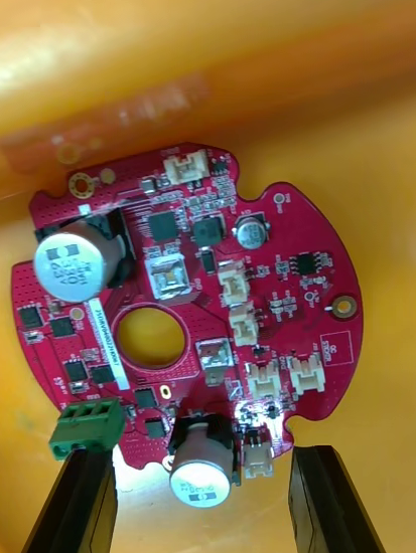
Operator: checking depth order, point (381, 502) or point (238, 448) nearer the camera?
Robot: Point (238, 448).
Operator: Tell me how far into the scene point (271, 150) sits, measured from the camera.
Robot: About 10.0 centimeters.
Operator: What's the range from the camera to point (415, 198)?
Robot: About 10.6 centimeters.
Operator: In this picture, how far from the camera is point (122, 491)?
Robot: About 13.1 centimeters.
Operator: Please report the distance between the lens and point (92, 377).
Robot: About 11.0 centimeters.
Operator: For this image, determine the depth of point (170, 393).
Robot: About 11.0 centimeters.
